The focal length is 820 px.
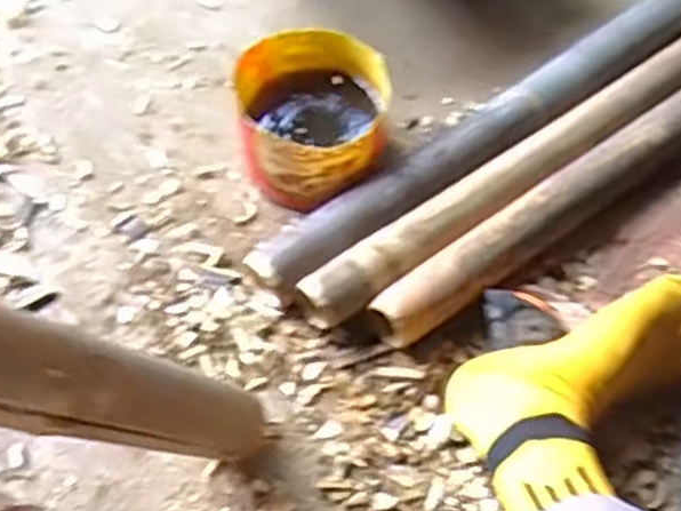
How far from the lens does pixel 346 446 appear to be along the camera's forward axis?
645 millimetres

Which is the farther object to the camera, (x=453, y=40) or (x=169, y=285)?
(x=453, y=40)

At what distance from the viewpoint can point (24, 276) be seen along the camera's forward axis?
72.9 cm

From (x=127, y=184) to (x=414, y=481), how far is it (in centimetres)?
39.3

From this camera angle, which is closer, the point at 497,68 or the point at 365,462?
the point at 365,462

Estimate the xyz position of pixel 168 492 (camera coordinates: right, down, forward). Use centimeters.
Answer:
(-13.4, 18.4, 63.0)

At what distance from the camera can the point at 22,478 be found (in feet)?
2.081

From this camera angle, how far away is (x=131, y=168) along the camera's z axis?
2.631 ft

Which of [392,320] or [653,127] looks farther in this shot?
[653,127]

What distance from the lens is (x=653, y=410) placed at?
0.637 meters

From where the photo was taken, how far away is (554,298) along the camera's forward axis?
0.689 meters

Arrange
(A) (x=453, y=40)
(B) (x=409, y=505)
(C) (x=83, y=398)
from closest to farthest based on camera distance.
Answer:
(C) (x=83, y=398)
(B) (x=409, y=505)
(A) (x=453, y=40)

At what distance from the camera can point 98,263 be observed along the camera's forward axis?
744 millimetres

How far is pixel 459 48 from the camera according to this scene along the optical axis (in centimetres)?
98.1

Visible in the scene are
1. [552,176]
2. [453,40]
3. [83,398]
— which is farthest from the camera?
[453,40]

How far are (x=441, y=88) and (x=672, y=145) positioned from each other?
0.761ft

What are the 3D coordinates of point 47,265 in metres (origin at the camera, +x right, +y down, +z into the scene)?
(-0.267, 0.009, 0.745)

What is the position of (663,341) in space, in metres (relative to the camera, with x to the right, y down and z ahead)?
(0.245, 0.065, 0.620)

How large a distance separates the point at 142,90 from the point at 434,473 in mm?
494

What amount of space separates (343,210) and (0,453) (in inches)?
13.51

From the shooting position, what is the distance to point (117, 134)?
82.4cm

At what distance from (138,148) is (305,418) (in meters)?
0.334

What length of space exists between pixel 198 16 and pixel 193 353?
16.62 inches
